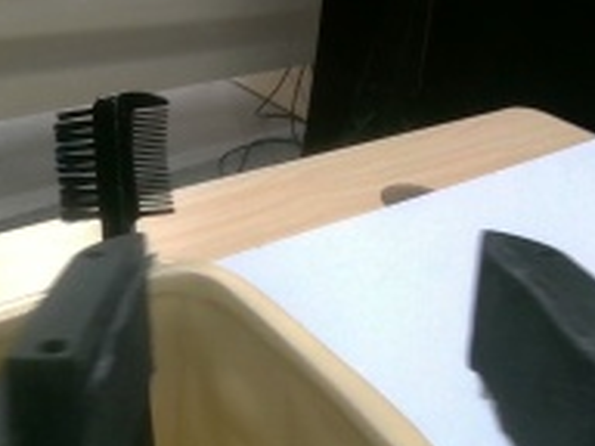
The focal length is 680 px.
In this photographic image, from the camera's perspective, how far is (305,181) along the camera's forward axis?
468mm

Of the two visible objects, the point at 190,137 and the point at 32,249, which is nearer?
the point at 32,249

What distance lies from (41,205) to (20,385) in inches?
64.20

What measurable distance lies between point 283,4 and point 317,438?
1.727m

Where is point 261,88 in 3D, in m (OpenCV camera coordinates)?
(-0.114, -0.412, 2.069)

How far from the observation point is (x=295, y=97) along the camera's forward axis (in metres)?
2.113

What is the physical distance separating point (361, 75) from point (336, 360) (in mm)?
1378

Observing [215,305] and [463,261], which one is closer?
[215,305]

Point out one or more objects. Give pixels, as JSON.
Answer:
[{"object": "black double-sided comb brush", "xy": [119, 156]}]

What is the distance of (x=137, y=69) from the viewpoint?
153.9cm

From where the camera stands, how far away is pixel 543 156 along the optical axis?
56.2cm

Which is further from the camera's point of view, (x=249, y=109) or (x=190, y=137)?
(x=249, y=109)

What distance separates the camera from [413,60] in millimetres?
1490

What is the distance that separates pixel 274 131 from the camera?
82.75 inches

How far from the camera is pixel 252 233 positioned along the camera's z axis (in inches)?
15.88

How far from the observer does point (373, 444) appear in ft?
0.379

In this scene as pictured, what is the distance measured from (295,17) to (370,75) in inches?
17.00

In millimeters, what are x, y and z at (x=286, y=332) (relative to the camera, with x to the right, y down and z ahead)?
(-2, 22, 134)
